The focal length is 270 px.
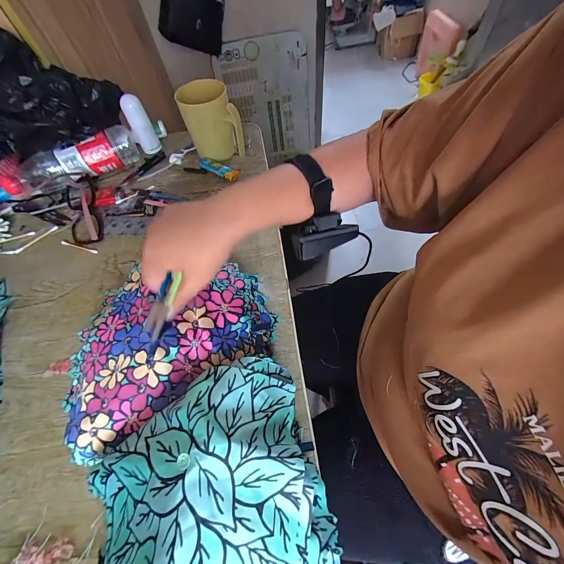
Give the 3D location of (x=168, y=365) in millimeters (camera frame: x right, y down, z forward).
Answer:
(-106, 78, 256)

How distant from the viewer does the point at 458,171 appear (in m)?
0.198

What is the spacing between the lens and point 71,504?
10.43 inches

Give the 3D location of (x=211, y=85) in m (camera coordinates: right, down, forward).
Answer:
(-0.118, -0.328, 0.458)

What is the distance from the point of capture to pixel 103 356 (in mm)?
269

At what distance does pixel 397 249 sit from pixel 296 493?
0.432 metres

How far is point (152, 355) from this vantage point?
25.7 cm

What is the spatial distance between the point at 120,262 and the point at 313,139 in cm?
136.5

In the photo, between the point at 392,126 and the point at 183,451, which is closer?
the point at 183,451

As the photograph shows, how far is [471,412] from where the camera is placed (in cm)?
18.6

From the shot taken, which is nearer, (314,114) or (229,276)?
(229,276)

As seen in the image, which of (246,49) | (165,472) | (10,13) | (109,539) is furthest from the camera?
(246,49)

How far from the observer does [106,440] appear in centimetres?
24.6

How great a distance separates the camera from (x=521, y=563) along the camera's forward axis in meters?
0.158

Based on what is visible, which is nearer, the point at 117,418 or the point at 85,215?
the point at 117,418

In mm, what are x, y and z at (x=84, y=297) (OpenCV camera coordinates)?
(-273, 22, 380)

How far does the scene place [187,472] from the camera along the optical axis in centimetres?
18.8

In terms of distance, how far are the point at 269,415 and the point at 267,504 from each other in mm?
59

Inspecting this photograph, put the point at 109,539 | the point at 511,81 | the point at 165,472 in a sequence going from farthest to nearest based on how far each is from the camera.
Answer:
the point at 109,539 → the point at 165,472 → the point at 511,81

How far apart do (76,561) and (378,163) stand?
0.460 m

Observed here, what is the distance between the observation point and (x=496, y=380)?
0.173 meters

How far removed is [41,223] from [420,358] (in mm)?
592

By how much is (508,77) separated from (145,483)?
1.178 ft
